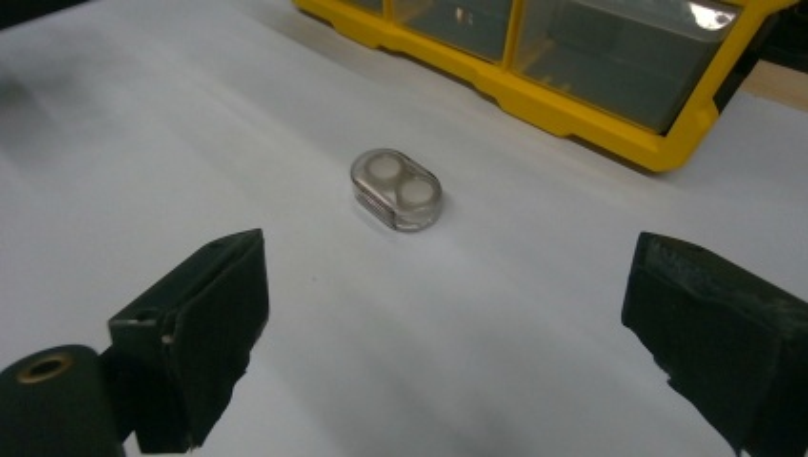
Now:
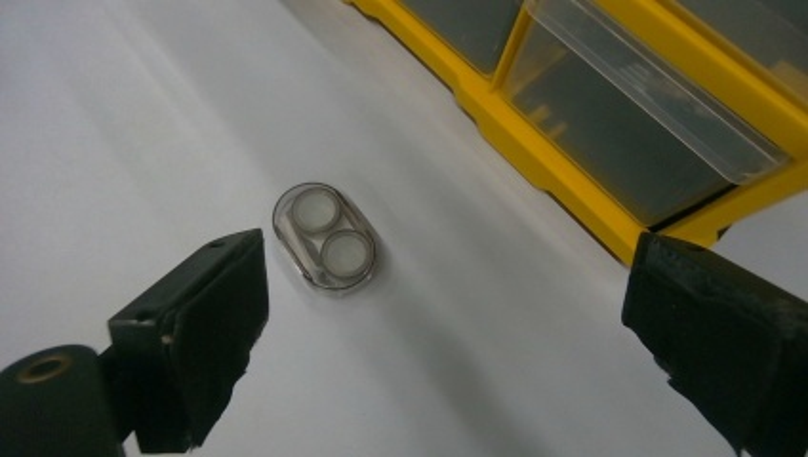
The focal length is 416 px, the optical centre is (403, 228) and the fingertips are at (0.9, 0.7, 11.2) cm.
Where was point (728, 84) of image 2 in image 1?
out of view
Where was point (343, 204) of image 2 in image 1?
[406, 160]
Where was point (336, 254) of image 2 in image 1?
[409, 192]
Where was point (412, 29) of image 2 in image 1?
[432, 48]
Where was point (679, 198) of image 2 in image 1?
[677, 88]
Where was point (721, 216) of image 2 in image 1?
[711, 77]
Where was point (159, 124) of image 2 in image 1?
[240, 140]
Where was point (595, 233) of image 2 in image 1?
[618, 153]
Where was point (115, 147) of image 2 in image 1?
[207, 158]
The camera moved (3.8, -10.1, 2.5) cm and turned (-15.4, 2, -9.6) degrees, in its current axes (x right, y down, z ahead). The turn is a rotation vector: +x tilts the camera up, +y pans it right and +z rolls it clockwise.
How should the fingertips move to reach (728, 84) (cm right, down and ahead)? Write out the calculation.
Match in image 1: out of view, so can't triangulate
Depth by eye ≈ 14.3 cm
Right of the camera = (x − centre x) × depth ÷ focal length = (728 − 403) × 14.3 ÷ 416 = 11.2 cm
Down from the camera = (y − centre y) × depth ÷ focal length = (84 − 228) × 14.3 ÷ 416 = -5.0 cm
From the fingertips = (right, down, depth) − fingertips = (11.2, -5.0, 14.3) − (0.9, 0.7, 11.2) = (10.3, -5.7, 3.1) cm
Between the fingers? no
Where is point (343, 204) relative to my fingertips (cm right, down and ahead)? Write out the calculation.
Match in image 1: (406, 160)
Lens distortion: small
Corrected for the turn = (406, 160) rotated by (15.4, -2, 9.6) degrees = (413, 38)
Parallax in y = 38 − 204 = -166 px
Pixels from centre = 38 − 228 = -190 px
Depth = (focal length × move down − pixels from centre × move ahead) ÷ parallax = (416 × (-10.1) − (-190) × 2.5) ÷ (-166) = (-4201.6 − (-475)) ÷ (-166) = -3726.6 ÷ (-166) = 22.4 cm
Right of the camera = (x − centre x) × depth ÷ focal length = (343 − 403) × 22.4 ÷ 416 = -3.2 cm
Down from the camera = (y − centre y) × depth ÷ focal length = (204 − 228) × 22.4 ÷ 416 = -1.3 cm
From the fingertips = (right, down, depth) − fingertips = (-3.2, -1.3, 22.4) − (0.9, 0.7, 11.2) = (-4.1, -2.0, 11.2) cm
Between the fingers? no
